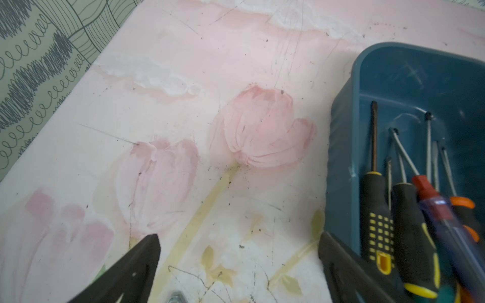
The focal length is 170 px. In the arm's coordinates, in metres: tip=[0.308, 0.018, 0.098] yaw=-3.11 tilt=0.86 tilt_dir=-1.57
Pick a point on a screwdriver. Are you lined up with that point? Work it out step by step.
Screwdriver: at (376, 219)
Where the gripper would land if it went straight down: (237, 235)
Error right in the image ≈ 0.126 m
Error up in the image ≈ 0.012 m
Image right, in the arm's axes = (cos(yaw), sin(yaw)) = (cos(-3.11), sin(-3.11)) = (-1.000, -0.032)
Image up, in the arm's axes = (-sin(yaw), cos(yaw)) = (0.032, -1.000)
Move = error right * image right + error up * image up = 0.126 * (-1.000, -0.032) + 0.012 * (0.032, -1.000) = (-0.126, -0.016) m
New position = tip + move = (0.308, 0.018) + (-0.126, -0.016) = (0.182, 0.002) m
Distance to move = sqrt((-0.126)^2 + (-0.016)^2) = 0.127 m
Lined up (within 0.02 m)? 0.127 >= 0.02, so no
